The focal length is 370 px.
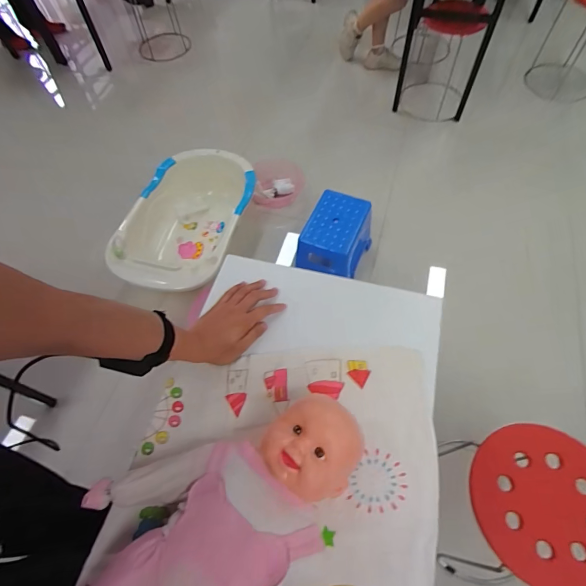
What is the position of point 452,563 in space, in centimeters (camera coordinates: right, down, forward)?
(44.1, 74.9, 102.7)

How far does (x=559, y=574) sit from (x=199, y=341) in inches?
30.74

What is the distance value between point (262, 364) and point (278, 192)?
50.54 inches

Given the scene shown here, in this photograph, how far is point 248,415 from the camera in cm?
54.6

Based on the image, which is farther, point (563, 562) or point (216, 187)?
point (216, 187)

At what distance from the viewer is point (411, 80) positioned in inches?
90.11

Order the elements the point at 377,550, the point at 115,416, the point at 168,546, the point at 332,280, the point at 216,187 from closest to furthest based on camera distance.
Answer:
1. the point at 168,546
2. the point at 377,550
3. the point at 332,280
4. the point at 115,416
5. the point at 216,187

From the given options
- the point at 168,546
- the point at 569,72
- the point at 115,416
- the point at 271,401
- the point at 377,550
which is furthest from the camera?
the point at 569,72

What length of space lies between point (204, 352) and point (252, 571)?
0.279 m

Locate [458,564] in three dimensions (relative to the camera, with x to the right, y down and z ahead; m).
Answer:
(0.459, 0.753, 1.029)

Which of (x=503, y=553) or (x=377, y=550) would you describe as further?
(x=503, y=553)

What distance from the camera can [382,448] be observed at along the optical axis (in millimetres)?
516

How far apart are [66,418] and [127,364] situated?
1.058 metres

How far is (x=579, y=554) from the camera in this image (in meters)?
0.693

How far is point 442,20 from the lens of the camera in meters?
1.722

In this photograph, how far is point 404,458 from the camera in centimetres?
51.0

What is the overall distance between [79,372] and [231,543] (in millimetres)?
1187

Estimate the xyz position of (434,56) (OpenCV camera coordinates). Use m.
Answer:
(0.856, -1.431, 2.246)

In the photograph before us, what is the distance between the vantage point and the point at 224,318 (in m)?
0.593

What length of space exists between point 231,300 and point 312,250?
30.65 inches

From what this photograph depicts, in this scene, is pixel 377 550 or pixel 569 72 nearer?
pixel 377 550

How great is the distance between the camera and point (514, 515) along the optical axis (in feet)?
2.409

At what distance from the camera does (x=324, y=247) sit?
4.382 ft
